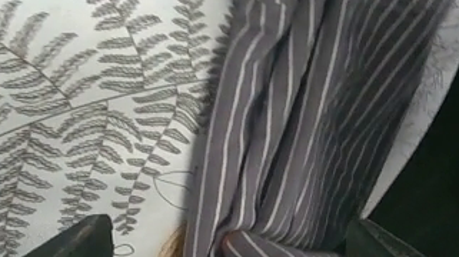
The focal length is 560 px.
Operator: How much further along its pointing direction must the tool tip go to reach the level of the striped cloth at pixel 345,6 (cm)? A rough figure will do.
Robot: Approx. 8 cm.
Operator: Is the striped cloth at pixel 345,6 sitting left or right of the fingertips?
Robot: I'm going with right.
